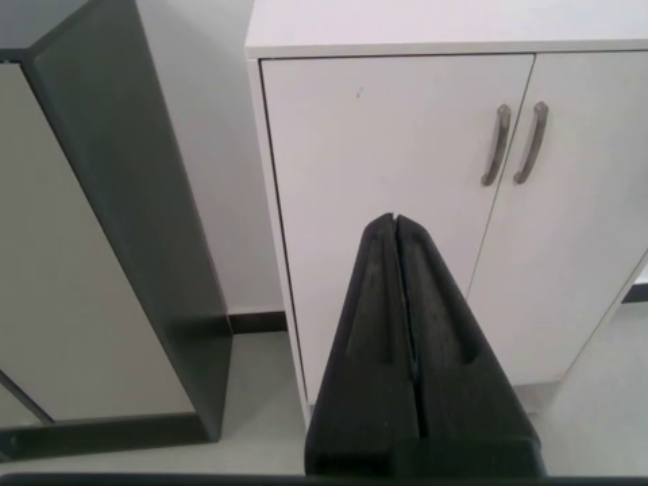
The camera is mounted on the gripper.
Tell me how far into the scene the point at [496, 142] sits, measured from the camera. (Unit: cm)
roughly 41.1 cm

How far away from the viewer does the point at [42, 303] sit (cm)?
roughly 54.3 cm

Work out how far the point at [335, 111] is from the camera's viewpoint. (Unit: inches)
roughly 15.0 in

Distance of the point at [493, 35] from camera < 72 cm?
yes

